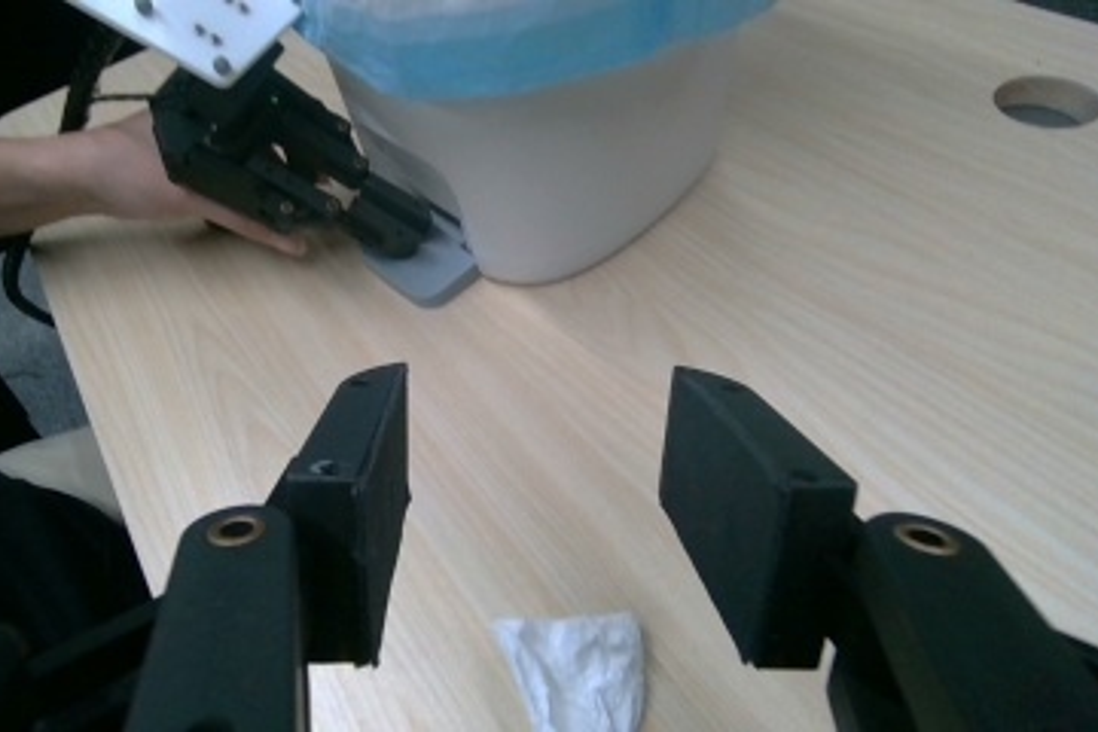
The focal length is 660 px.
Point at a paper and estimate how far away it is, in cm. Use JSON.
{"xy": [574, 657], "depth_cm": 21.9}
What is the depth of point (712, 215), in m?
0.352
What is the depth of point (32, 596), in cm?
34.0
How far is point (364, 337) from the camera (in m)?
0.343
